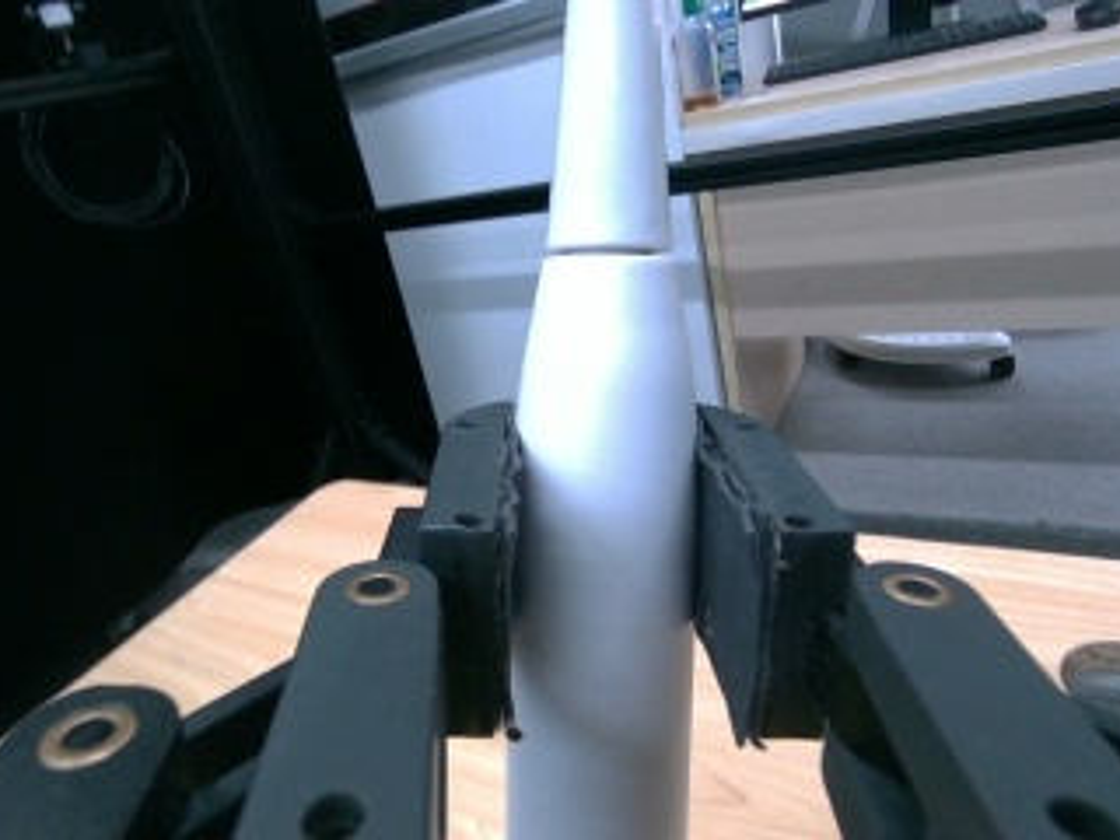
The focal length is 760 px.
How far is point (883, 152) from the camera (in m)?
0.900
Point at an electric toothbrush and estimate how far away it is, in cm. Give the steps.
Pixel: (600, 435)
Opposite edges: (516, 418), (694, 422)
Size in pixels = sqrt((694 - 516)**2 + (422 - 418)**2) = 178 px
Physical size ~ 2.3 cm
Depth = focal length * physical size / size in pixels = 760 * 2.3 / 178 = 9.8 cm
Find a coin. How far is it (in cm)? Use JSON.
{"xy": [1118, 677], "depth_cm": 32.0}
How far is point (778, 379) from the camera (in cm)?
172.7
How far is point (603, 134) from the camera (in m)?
0.096
